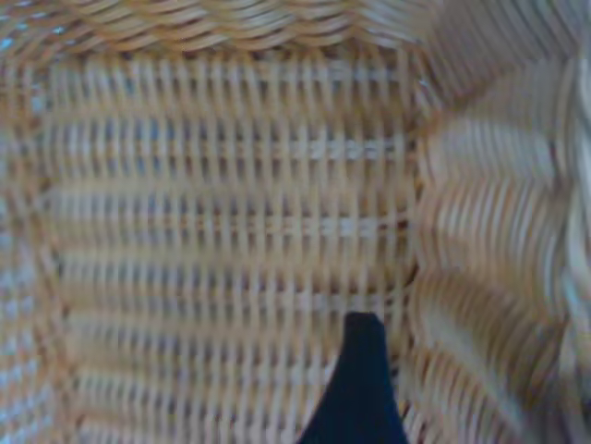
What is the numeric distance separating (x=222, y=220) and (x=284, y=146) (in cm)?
3.3

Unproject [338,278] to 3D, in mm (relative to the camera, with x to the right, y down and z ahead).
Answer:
(12, 16, 184)

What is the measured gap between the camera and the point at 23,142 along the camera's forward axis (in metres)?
0.203

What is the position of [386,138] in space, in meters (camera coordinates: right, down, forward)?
(0.026, -0.028, 0.173)

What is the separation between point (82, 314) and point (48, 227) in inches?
1.37

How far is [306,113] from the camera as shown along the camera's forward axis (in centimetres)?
17.7

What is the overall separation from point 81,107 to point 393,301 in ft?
0.410

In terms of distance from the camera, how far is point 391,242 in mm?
178

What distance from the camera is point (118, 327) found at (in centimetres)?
21.0

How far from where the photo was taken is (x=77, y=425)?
225 millimetres

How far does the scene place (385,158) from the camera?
174 millimetres

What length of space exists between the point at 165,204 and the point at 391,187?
7.7 cm

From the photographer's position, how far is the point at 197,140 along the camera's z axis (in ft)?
0.615

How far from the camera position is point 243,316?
0.642 feet

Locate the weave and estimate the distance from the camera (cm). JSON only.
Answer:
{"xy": [231, 223], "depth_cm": 19.0}

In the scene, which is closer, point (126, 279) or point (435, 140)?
point (435, 140)

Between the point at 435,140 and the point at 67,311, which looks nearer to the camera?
the point at 435,140
